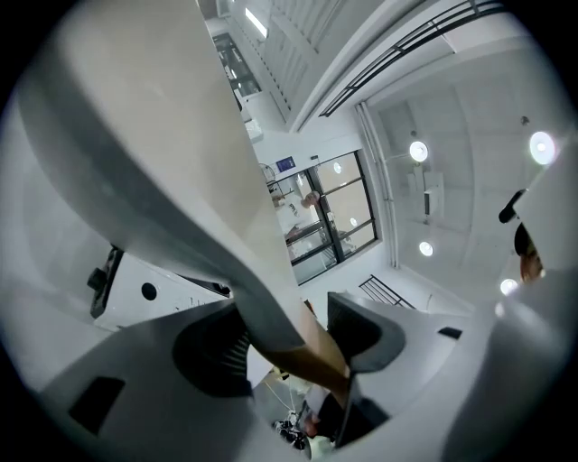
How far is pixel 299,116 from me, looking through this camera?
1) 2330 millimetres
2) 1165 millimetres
1)
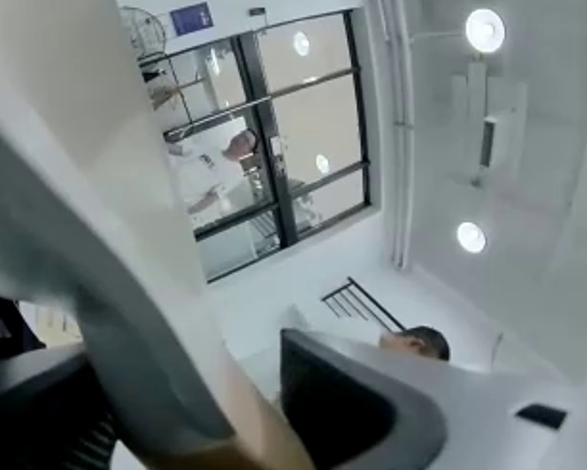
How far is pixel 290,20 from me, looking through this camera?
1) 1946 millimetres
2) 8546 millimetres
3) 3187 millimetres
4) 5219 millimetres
3)
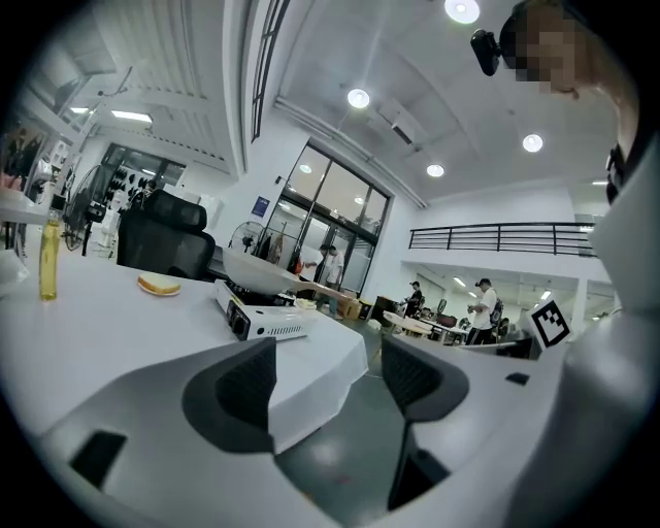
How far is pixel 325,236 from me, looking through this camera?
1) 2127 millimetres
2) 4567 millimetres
2)
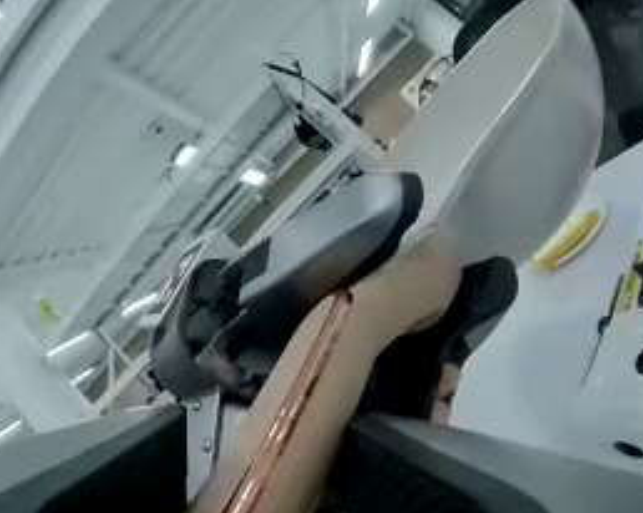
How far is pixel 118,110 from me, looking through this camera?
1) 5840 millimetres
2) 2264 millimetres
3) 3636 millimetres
2)
